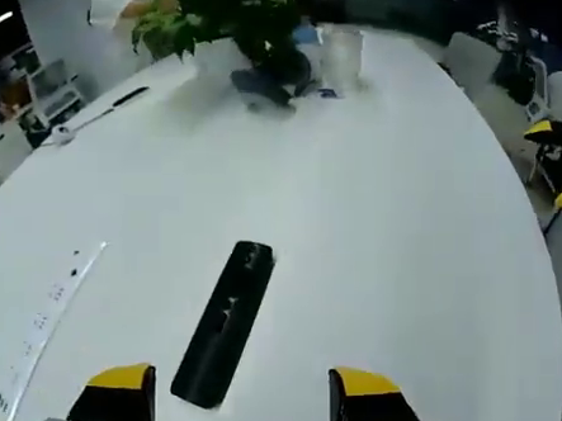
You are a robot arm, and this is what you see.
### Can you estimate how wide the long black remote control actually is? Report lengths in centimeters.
4.2

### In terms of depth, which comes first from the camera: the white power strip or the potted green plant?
white power strip

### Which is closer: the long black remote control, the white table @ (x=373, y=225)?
long black remote control

